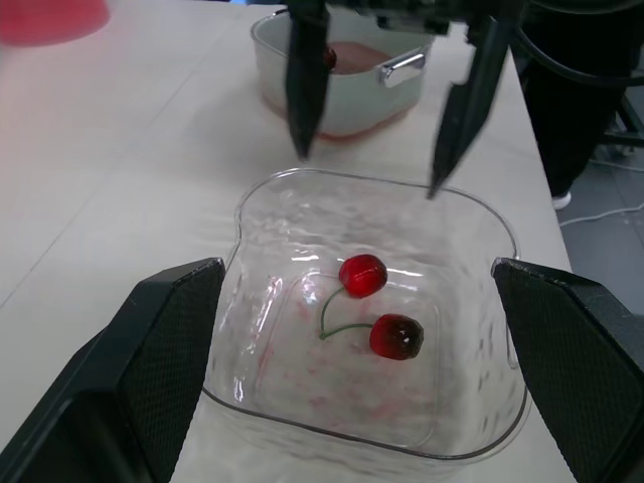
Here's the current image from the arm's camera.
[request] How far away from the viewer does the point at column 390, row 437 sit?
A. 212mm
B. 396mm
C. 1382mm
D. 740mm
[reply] A
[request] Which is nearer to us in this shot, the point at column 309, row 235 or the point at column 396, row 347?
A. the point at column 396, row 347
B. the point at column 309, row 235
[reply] A
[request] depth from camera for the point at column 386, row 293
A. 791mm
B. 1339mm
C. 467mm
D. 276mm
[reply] D
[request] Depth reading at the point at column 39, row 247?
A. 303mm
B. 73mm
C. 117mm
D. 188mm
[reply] A
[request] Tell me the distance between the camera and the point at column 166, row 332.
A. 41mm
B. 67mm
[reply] B
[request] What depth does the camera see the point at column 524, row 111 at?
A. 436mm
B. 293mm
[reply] A
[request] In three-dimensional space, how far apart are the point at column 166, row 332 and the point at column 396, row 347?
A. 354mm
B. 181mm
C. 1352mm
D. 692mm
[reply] B
